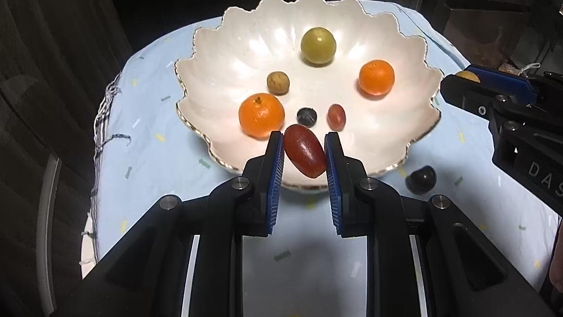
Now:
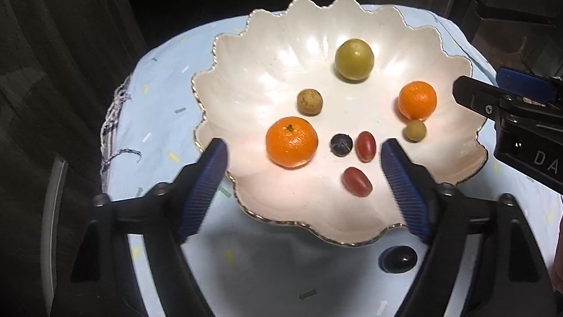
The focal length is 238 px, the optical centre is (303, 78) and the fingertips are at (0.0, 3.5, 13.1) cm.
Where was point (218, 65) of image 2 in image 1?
[197, 53]
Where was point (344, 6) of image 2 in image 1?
[309, 0]
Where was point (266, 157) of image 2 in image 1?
[240, 130]
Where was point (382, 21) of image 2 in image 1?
[344, 11]
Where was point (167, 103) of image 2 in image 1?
[153, 93]
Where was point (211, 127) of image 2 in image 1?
[192, 103]
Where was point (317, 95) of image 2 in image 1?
[284, 76]
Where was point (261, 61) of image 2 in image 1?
[235, 50]
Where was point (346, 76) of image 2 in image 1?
[311, 61]
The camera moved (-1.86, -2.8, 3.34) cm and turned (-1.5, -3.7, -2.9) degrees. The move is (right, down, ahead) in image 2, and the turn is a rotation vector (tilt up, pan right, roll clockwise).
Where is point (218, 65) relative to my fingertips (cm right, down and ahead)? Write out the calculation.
In image 1: (197, 53)
Lens distortion: too large to triangulate
Depth by eye ≈ 22.6 cm
Right of the camera ≈ -8.5 cm
Down from the camera ≈ -1.3 cm
From the fingertips = (right, down, depth) − fingertips = (-8.5, -1.3, 22.6) − (0.0, 3.5, 13.1) = (-8.5, -4.8, 9.5) cm
Between the fingers? no
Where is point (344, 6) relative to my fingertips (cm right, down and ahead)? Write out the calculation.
In image 1: (309, 0)
Lens distortion: too large to triangulate
Depth by eye ≈ 30.4 cm
Right of the camera ≈ 5.5 cm
Down from the camera ≈ -9.6 cm
From the fingertips = (right, down, depth) − fingertips = (5.5, -9.6, 30.4) − (0.0, 3.5, 13.1) = (5.5, -13.1, 17.3) cm
Between the fingers? no
